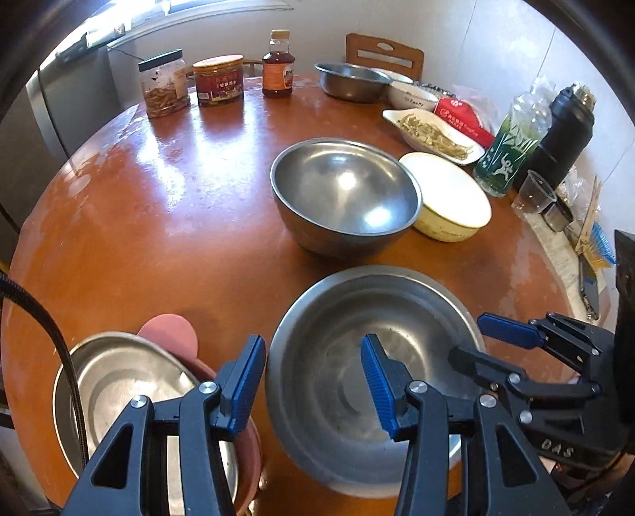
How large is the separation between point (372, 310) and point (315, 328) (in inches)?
1.91

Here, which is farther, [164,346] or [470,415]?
[164,346]

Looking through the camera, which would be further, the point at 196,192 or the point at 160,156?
the point at 160,156

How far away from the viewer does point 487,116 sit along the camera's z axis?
0.295 m

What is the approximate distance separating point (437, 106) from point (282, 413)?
53.6 centimetres

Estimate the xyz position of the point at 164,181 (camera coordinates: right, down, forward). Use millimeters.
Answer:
(-185, -116, 241)

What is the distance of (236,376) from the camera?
85 mm

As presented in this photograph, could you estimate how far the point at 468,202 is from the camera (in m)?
0.208

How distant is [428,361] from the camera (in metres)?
0.168

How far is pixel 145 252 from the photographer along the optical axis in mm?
192

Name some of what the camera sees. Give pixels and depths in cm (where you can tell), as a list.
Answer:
- cream enamel bowl (449, 193): 20.9 cm
- white bowl (412, 95): 34.6 cm
- back stand jars (165, 84)
- sauce bottle (278, 68)
- deep steel bowl (346, 190): 20.4 cm
- wide shallow steel bowl (357, 358)

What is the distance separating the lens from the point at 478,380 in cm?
11.0

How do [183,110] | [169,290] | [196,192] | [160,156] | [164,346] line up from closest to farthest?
[164,346] < [169,290] < [196,192] < [160,156] < [183,110]

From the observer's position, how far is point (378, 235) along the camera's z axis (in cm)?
14.5

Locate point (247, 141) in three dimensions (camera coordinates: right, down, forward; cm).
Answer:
(-9.4, -18.8, 29.1)

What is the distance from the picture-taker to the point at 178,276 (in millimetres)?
185

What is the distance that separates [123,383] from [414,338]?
0.700 feet

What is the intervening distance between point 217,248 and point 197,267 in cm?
2.5
